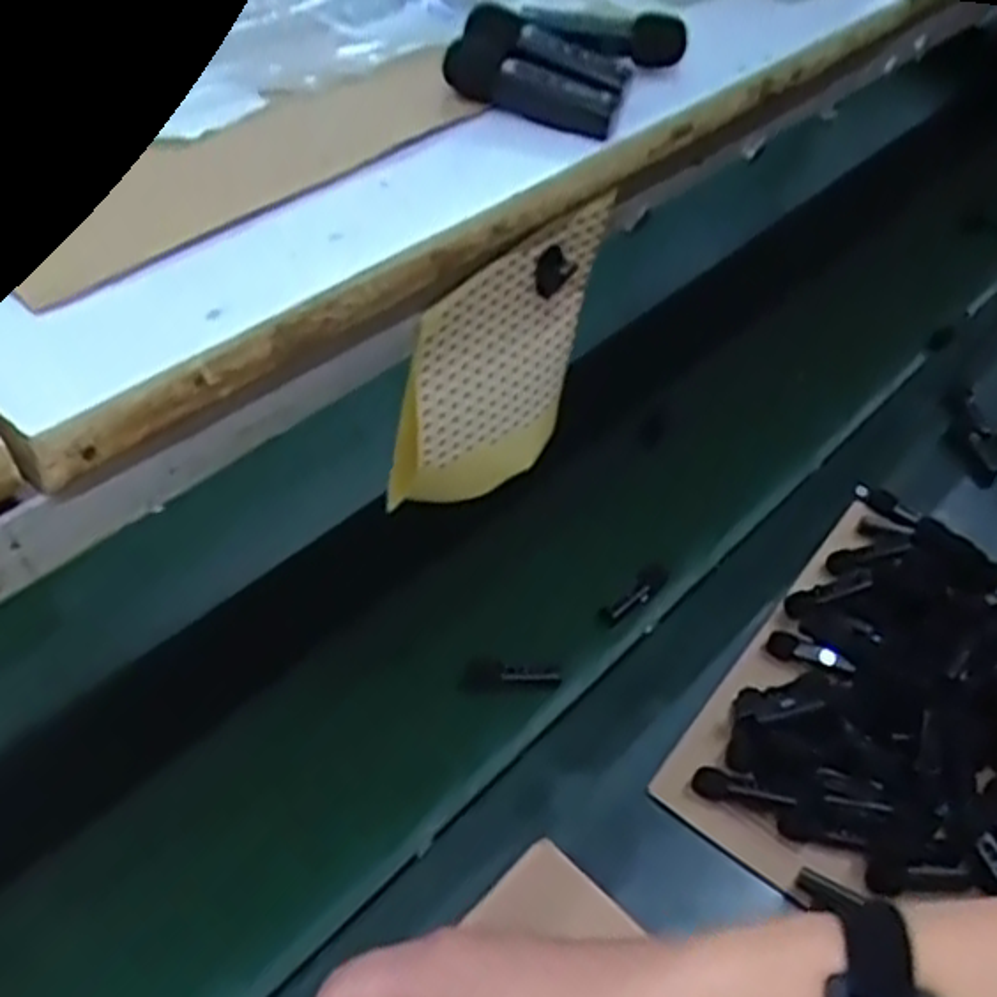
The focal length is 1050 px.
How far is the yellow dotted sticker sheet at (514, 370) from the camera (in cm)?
40.1
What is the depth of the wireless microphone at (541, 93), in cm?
36.6
